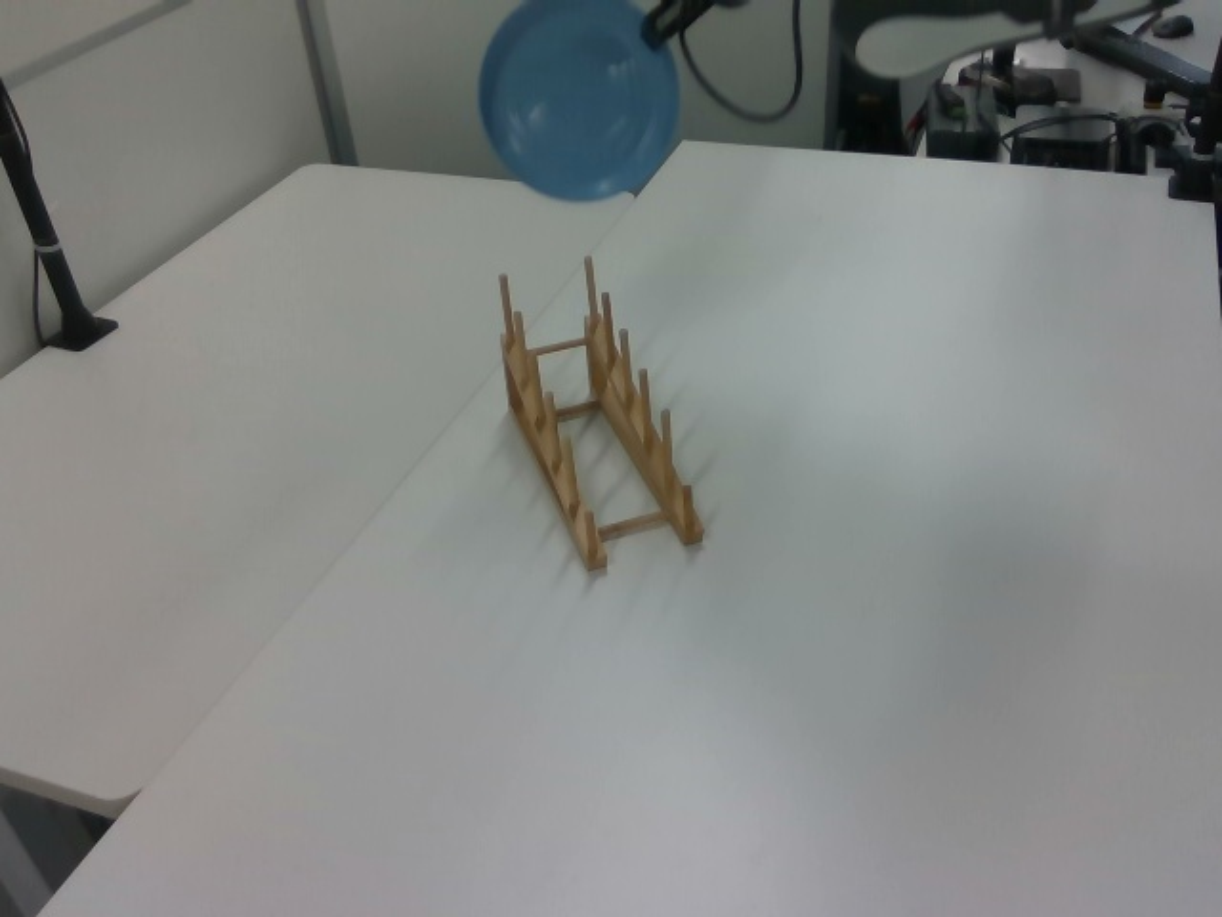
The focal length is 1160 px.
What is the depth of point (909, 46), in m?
0.88
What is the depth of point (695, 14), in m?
1.05
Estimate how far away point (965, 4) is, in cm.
84.9
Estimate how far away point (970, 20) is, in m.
0.86
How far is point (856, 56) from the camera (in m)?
0.90
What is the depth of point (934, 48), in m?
0.88
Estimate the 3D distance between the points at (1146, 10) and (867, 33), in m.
0.20
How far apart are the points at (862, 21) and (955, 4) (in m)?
0.07
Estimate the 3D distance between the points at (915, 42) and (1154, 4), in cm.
16.6
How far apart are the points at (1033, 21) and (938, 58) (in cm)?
7.2
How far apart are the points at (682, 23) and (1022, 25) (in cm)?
33.3
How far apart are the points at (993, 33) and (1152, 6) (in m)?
0.11
